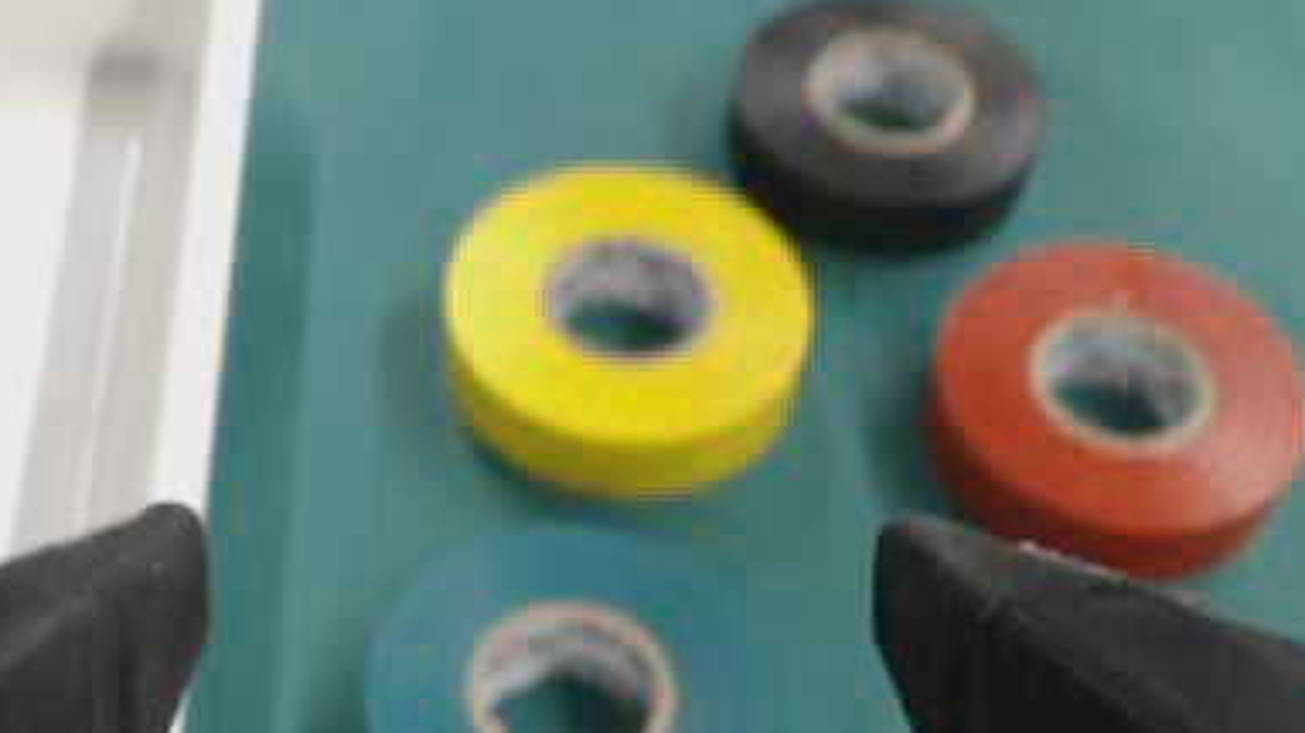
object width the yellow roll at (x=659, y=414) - 2.9in
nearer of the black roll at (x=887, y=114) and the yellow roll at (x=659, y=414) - the yellow roll
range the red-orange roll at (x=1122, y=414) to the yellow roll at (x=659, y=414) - 4.1in
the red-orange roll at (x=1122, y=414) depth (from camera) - 17.7in
